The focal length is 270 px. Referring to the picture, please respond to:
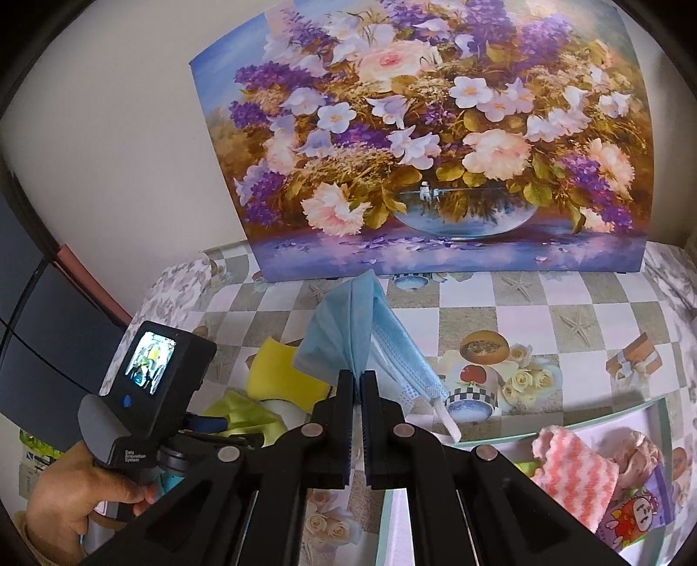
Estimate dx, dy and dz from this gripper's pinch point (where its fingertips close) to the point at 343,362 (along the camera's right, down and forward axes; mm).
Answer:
(-6, -7, 11)

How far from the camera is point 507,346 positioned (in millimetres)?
241

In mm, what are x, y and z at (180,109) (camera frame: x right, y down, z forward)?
(-296, -339, 291)

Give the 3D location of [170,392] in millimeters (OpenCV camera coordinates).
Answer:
(-115, 53, 133)

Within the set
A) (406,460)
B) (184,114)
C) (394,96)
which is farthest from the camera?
(184,114)

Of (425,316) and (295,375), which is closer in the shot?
(295,375)

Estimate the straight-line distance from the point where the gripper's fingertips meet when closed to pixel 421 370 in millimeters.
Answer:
37

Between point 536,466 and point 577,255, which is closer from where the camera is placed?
point 536,466

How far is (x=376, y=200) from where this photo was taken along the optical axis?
291 millimetres

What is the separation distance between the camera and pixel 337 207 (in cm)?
30.9

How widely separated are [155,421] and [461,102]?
1.197ft

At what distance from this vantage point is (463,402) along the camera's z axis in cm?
22.6

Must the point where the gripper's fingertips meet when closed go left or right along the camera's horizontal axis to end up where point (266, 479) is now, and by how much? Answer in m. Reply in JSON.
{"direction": "left", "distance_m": 0.022}

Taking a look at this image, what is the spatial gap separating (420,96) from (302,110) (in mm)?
132

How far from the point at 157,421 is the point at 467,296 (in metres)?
0.317

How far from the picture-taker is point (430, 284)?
0.321 metres

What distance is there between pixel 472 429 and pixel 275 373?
8.24 inches

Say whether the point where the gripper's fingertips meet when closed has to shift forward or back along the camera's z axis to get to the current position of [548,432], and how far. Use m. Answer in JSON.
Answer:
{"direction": "forward", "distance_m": 0.020}

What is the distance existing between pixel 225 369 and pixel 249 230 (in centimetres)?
20.6

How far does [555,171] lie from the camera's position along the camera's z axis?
199 mm

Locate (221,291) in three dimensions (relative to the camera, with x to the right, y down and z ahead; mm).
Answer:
(-250, -30, 464)

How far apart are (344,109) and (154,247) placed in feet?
2.240

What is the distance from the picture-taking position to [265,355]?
29.6cm

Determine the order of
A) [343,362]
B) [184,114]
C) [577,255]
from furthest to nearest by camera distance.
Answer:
[184,114] > [577,255] > [343,362]

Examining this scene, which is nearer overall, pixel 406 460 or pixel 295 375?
pixel 406 460

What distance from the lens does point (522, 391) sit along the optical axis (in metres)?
0.210

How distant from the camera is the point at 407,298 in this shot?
0.319 m
